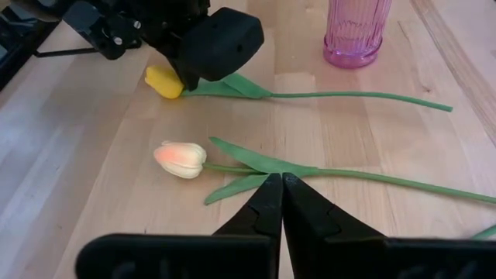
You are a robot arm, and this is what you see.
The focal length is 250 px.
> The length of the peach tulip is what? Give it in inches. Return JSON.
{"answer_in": 1.9}
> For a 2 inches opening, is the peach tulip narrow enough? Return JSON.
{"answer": true}
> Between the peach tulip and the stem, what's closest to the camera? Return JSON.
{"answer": "peach tulip"}
